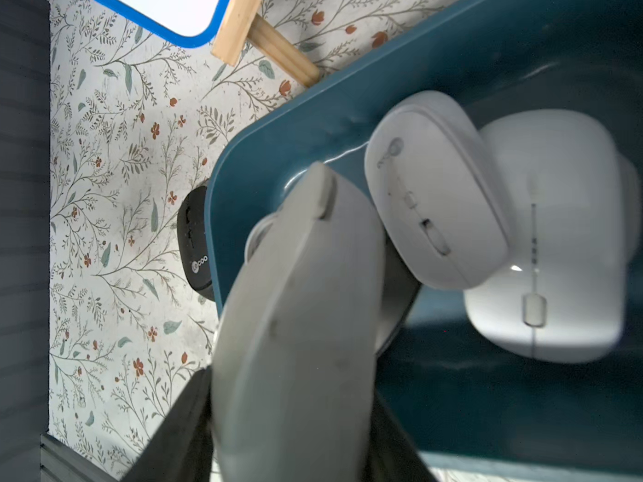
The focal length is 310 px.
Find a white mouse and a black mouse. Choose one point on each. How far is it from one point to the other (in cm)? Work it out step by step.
White mouse: pixel (438, 194), depth ≈ 14.3 cm
Black mouse: pixel (189, 219), depth ≈ 28.2 cm
Gap in the image plane ≈ 15.7 cm
Depth gap = 28.2 - 14.3 = 13.9 cm
Distance = √(gap in the image plane² + depth gap²) = √(15.7² + 13.9²) = 21.0 cm
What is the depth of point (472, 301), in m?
0.155
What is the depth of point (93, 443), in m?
0.404
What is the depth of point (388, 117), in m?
0.167
